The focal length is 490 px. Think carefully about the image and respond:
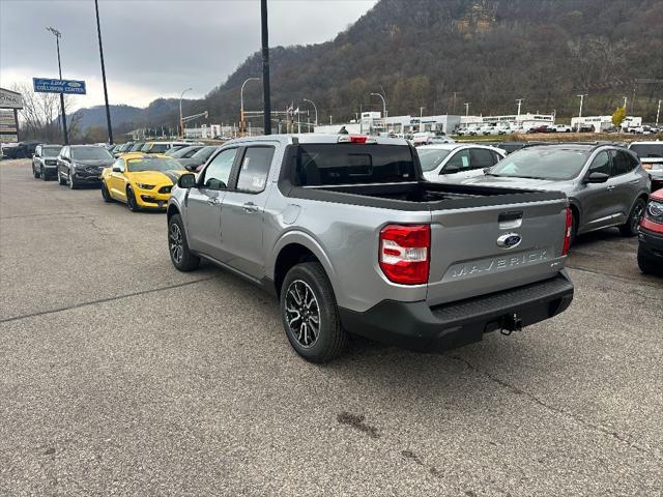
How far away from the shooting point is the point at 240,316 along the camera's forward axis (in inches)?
201

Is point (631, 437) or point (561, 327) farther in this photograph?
point (561, 327)

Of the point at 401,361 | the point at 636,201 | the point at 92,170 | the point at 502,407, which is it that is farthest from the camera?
the point at 92,170

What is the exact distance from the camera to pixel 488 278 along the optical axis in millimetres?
3340

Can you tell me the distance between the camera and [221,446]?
9.54ft

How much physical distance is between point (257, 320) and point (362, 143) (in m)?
2.05

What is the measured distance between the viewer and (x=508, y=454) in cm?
284

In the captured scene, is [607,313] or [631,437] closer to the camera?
[631,437]

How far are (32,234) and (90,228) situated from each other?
109cm

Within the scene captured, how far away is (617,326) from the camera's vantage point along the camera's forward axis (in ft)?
15.7

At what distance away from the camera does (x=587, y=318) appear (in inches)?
197

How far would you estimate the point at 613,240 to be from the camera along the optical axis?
8.94 m

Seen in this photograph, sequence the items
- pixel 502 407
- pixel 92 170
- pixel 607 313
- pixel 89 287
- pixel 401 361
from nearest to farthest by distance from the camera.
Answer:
pixel 502 407 < pixel 401 361 < pixel 607 313 < pixel 89 287 < pixel 92 170

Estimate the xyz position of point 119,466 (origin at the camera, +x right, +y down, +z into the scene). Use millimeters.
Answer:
(-1189, 1224, 2738)

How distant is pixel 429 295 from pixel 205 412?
5.52ft

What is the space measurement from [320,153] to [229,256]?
5.12 ft

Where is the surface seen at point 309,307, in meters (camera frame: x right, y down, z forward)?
(-0.18, 0.47, 3.90)

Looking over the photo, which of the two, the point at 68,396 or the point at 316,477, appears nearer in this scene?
the point at 316,477

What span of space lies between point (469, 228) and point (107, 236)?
8.32 m

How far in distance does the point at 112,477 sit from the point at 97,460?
0.68ft

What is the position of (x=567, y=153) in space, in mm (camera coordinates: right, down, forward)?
(3959, -1592, 8195)

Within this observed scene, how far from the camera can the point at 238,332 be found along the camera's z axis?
4652 mm

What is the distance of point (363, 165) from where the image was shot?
15.2 feet
